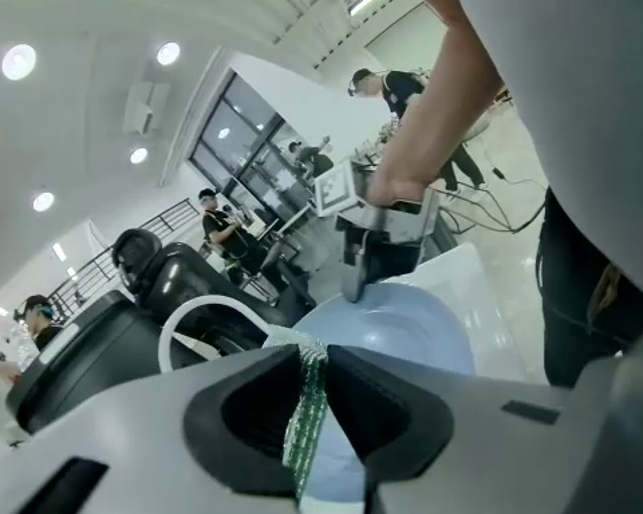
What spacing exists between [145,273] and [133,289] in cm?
9.6

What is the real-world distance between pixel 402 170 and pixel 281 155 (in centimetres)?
547.1

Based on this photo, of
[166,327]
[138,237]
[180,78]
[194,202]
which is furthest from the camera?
[194,202]

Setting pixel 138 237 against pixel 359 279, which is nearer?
pixel 359 279

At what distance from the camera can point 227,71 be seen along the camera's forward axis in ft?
11.198

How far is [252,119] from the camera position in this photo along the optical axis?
4.434m

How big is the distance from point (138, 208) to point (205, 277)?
6.122 m

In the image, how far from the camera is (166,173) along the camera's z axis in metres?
4.965

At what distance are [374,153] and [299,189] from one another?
2.209m

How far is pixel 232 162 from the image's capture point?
17.255 feet

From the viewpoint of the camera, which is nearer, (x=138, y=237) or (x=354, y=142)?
(x=138, y=237)

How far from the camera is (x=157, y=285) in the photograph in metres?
0.600

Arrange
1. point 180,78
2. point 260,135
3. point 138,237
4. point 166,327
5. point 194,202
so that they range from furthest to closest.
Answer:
point 194,202
point 260,135
point 180,78
point 138,237
point 166,327

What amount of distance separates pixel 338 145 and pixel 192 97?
3766mm

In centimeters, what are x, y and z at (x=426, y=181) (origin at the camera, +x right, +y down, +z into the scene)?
(12.7, -9.0, 22.0)

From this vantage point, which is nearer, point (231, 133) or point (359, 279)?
point (359, 279)

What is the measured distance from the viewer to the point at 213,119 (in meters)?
4.565

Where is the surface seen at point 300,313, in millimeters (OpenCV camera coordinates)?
(-98, 273, 945)

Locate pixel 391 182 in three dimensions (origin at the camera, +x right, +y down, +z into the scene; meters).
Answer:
(0.086, -0.089, 0.229)

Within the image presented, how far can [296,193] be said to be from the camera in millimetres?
5390

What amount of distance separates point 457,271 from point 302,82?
491.7 centimetres

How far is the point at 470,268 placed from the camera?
38.7cm

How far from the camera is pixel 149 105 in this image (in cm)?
281.8
